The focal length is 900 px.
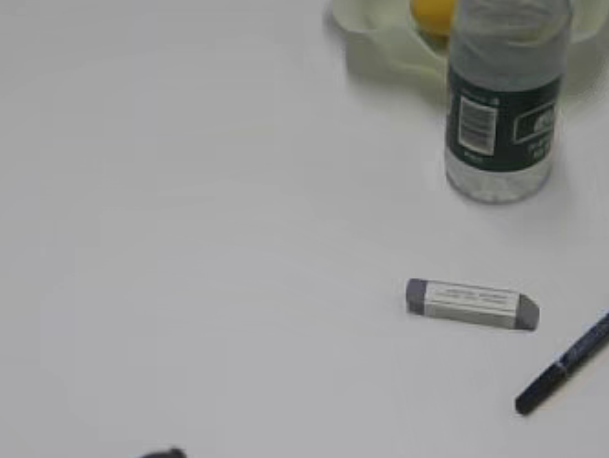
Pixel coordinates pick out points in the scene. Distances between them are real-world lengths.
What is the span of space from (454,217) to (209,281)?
0.135 m

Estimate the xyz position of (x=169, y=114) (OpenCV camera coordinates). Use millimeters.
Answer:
(-82, -69, 566)

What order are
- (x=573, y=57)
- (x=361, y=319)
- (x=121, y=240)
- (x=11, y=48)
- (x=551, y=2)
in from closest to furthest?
1. (x=551, y=2)
2. (x=361, y=319)
3. (x=121, y=240)
4. (x=573, y=57)
5. (x=11, y=48)

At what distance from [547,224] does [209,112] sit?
22.0 centimetres

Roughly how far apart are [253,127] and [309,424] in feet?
0.694

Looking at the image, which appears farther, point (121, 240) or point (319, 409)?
point (121, 240)

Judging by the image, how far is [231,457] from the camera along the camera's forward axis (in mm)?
397

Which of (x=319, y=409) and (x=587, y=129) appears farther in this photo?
(x=587, y=129)

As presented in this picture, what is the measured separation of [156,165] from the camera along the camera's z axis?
53.5cm

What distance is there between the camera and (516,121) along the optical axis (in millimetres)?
441

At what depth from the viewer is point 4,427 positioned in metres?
0.421

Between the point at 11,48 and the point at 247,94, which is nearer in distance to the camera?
the point at 247,94

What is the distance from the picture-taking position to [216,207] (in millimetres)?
506

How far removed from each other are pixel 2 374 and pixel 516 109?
27.7 centimetres

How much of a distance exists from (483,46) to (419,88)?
14.2 cm

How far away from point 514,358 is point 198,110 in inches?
10.19

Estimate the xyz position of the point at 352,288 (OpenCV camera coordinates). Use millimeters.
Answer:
(24, 30, 456)

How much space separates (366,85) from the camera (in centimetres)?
56.8

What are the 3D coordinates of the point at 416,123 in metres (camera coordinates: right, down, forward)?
(0.067, -0.063, 0.539)

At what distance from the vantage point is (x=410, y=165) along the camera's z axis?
51.5 cm

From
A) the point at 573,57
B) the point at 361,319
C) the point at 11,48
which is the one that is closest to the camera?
the point at 361,319

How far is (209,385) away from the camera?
0.424 meters

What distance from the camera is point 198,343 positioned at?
0.442 m
